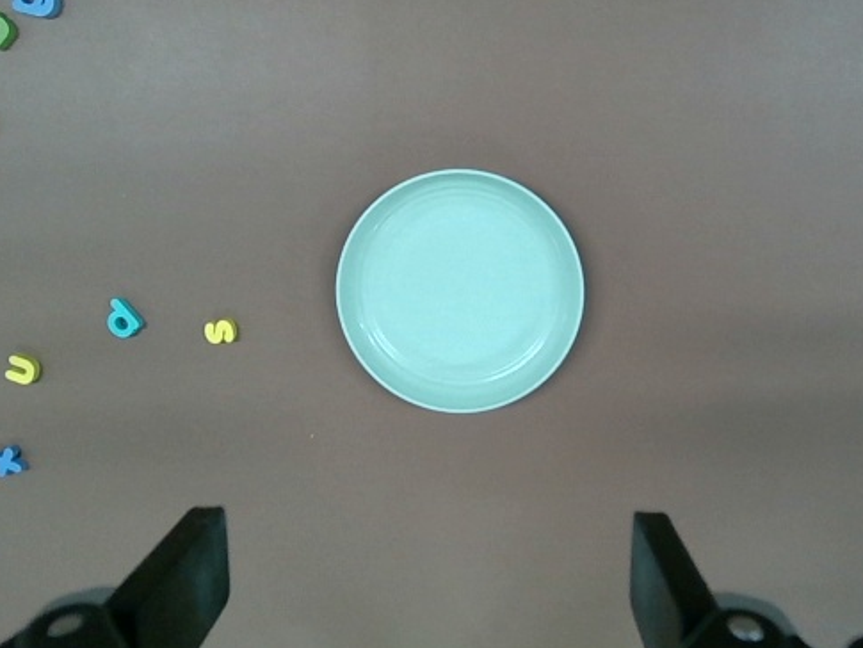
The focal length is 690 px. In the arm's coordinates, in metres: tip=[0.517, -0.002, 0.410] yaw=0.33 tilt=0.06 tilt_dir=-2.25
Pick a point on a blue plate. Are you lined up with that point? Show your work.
Blue plate: pixel (459, 291)
Where the gripper would land: (487, 277)
Offset right in the image ≈ -0.023 m
Offset up in the image ≈ -0.011 m
Image right, in the arm's axes = (cos(yaw), sin(yaw)) = (cos(0.33), sin(0.33)) = (0.946, 0.324)
Image up, in the arm's axes = (-sin(yaw), cos(yaw)) = (-0.324, 0.946)
Move = offset right * image right + offset up * image up = -0.023 * (0.946, 0.324) + (-0.011) * (-0.324, 0.946) = (-0.018, -0.018) m
Goal = tip + move = (0.517, -0.002) + (-0.018, -0.018) = (0.499, -0.020) m
Length of the move = sqrt((-0.018)^2 + (-0.018)^2) = 0.025 m
Lined up (within 0.02 m)? 0.025 >= 0.02, so no
